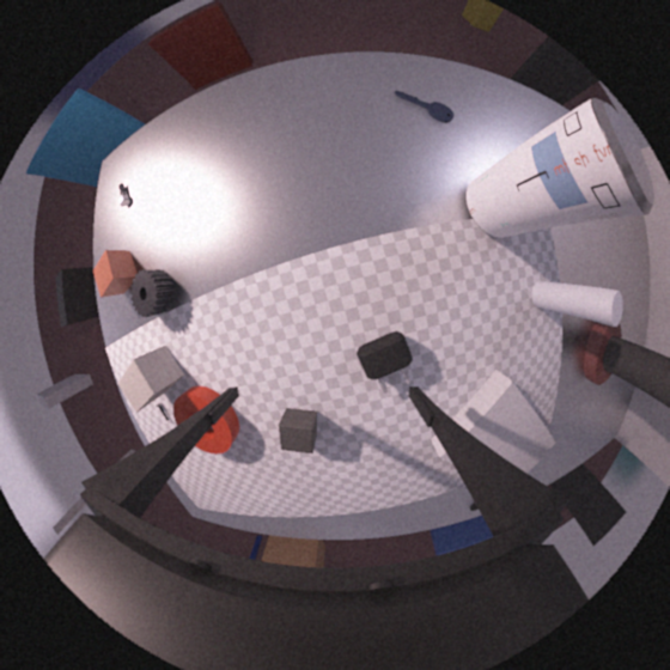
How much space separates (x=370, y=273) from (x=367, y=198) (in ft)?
0.19

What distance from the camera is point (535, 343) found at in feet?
0.52

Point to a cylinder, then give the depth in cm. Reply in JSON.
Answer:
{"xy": [580, 300], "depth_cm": 9.1}

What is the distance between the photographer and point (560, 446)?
0.19 m

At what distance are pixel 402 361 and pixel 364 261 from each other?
0.243 feet

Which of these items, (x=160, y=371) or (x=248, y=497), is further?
(x=248, y=497)

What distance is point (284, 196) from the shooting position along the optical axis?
0.478 feet

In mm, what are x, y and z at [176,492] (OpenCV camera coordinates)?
(-258, 256, 245)

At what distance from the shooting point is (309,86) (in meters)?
0.12

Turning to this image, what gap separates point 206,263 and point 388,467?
0.816 ft

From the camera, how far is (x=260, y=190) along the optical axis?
0.476 ft

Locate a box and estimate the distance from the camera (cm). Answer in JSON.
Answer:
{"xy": [504, 424], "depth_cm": 15.0}

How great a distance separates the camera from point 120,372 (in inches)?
7.71

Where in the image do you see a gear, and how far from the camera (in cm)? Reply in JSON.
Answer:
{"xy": [156, 292], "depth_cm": 14.6}

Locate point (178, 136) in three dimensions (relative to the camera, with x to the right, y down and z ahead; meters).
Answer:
(-0.159, -0.201, 0.129)

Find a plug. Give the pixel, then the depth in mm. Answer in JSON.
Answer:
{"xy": [385, 358], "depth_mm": 146}

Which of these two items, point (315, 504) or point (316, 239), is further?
point (315, 504)

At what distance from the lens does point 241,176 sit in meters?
0.14

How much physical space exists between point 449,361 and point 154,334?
0.894 feet

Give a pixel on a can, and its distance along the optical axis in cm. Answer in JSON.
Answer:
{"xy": [530, 198], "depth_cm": 7.2}

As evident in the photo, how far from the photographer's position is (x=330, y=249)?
0.503 feet

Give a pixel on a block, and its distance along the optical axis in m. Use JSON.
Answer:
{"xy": [298, 430], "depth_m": 0.159}

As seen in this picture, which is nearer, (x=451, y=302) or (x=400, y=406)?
(x=451, y=302)
